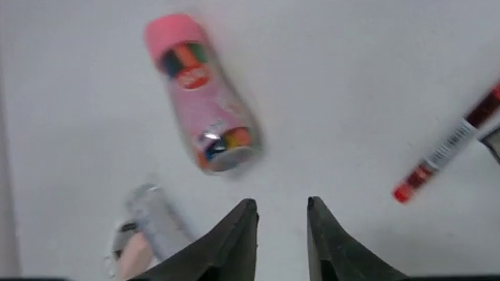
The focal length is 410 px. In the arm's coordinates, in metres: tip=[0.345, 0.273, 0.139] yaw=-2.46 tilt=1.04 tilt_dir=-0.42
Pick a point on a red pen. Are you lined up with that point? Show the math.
Red pen: at (481, 118)
Spot straight below the gripper: (403, 186)
Error right in the picture ≈ 0.044 m
Error up in the picture ≈ 0.037 m
Picture right, in the arm's axes = (cos(yaw), sin(yaw)) = (cos(-2.46), sin(-2.46)) = (-0.777, -0.630)
Picture up, in the arm's axes = (-sin(yaw), cos(yaw)) = (0.630, -0.777)
Move = error right * picture right + error up * picture up = 0.044 * (-0.777, -0.630) + 0.037 * (0.630, -0.777) = (-0.011, -0.056) m
Goal = tip + move = (0.345, 0.273) + (-0.011, -0.056) = (0.334, 0.217) m
Distance to move = sqrt((-0.011)^2 + (-0.056)^2) = 0.057 m
Lined up (within 0.02 m)? 0.057 >= 0.02, so no
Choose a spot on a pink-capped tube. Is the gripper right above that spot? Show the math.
Pink-capped tube: at (204, 92)
Spot straight below the gripper: (403, 186)
Error right in the picture ≈ -0.129 m
Error up in the picture ≈ 0.063 m
Picture right, in the arm's axes = (cos(yaw), sin(yaw)) = (cos(-2.46), sin(-2.46)) = (-0.777, -0.630)
Picture up, in the arm's axes = (-sin(yaw), cos(yaw)) = (0.630, -0.777)
Move = error right * picture right + error up * picture up = -0.129 * (-0.777, -0.630) + 0.063 * (0.630, -0.777) = (0.140, 0.032) m
Goal = tip + move = (0.345, 0.273) + (0.140, 0.032) = (0.485, 0.305) m
Distance to move = sqrt(0.140^2 + 0.032^2) = 0.144 m
Lined up (within 0.02 m)? 0.144 >= 0.02, so no
